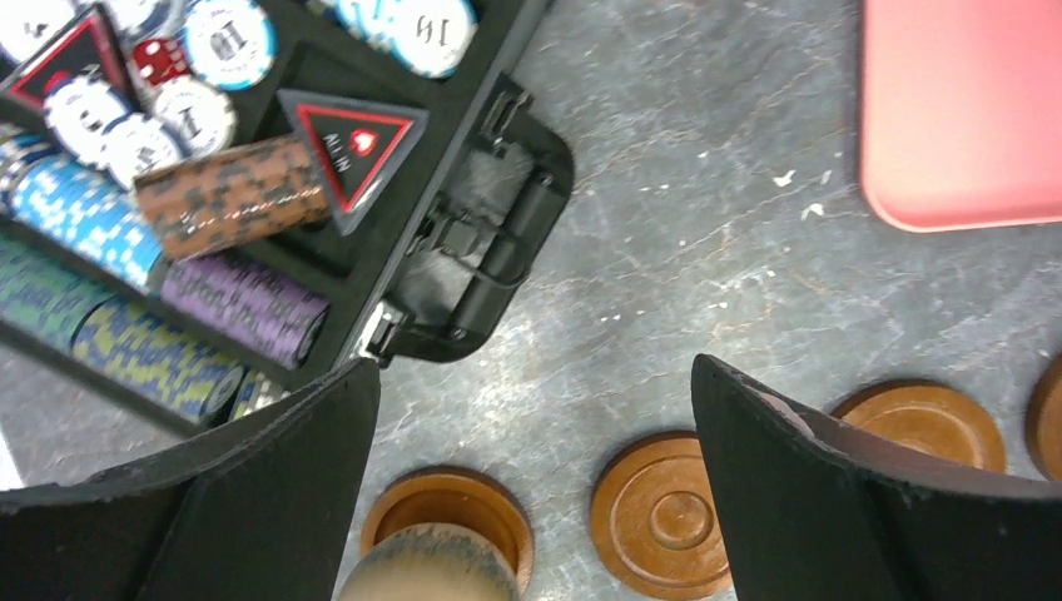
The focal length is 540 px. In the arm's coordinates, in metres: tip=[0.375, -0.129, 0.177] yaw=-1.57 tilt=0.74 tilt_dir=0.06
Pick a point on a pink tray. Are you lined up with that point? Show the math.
Pink tray: pixel (961, 143)
Where the gripper would land, going straight down: (550, 293)
Offset right in the image ≈ 0.219 m
Offset up in the image ≈ 0.080 m
Image right, in the arm's axes = (cos(yaw), sin(yaw)) = (cos(-1.57), sin(-1.57)) = (0.001, -1.000)
Image up, in the arm's axes = (-sin(yaw), cos(yaw)) = (1.000, 0.001)
Move = offset right × image right + offset up × image up = 0.219 × (0.001, -1.000) + 0.080 × (1.000, 0.001) = (0.080, -0.219) m
New position = tip + move = (0.375, -0.129) + (0.080, -0.219) = (0.455, -0.348) m
Length of the move = √(0.080² + (-0.219)²) = 0.233 m
Lined up (within 0.02 m)? 0.233 ≥ 0.02, so no
